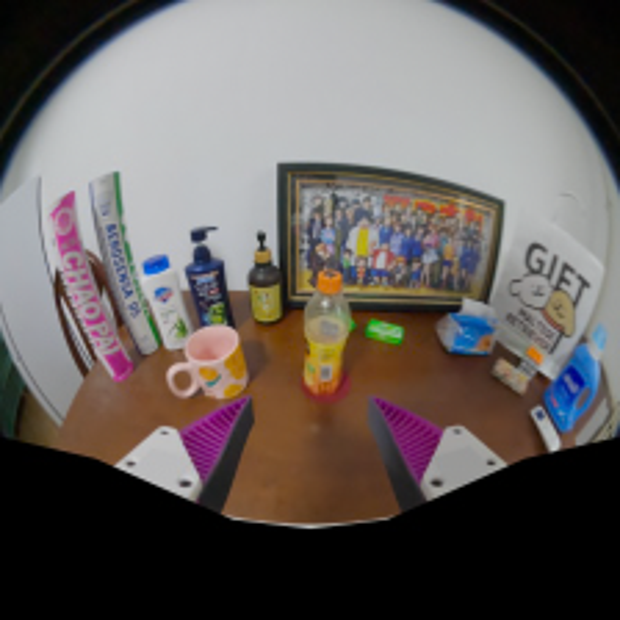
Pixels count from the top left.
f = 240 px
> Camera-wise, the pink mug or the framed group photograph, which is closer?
The pink mug.
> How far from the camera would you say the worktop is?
Roughly 321 millimeters.
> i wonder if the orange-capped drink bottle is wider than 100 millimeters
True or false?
False
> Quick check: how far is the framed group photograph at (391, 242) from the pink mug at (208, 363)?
Straight line: 471 millimeters.
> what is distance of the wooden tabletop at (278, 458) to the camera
Maybe 300 millimeters.
